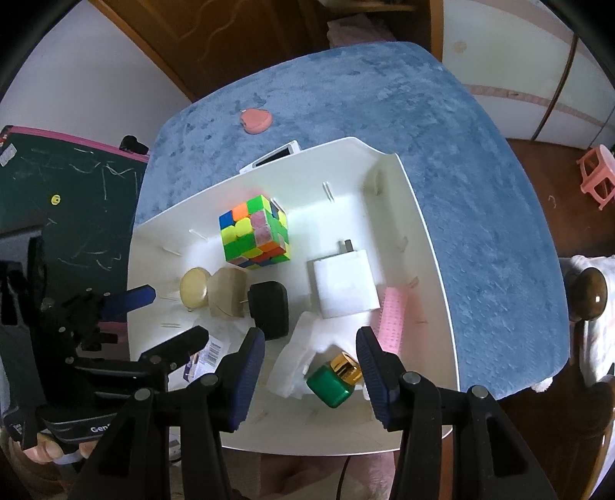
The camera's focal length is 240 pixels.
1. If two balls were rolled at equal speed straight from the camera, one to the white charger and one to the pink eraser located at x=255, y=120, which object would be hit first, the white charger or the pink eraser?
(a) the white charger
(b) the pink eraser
a
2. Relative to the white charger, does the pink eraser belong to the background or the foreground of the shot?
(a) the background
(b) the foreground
a
